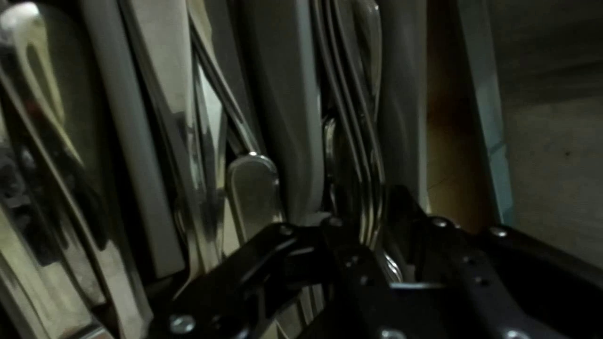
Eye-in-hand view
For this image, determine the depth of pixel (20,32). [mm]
about 91mm
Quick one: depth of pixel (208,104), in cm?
about 14.2cm
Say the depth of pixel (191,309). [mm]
about 85mm
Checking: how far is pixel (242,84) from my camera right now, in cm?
about 14.6cm
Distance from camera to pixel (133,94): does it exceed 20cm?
no
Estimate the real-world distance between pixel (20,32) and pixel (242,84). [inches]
about 2.9in
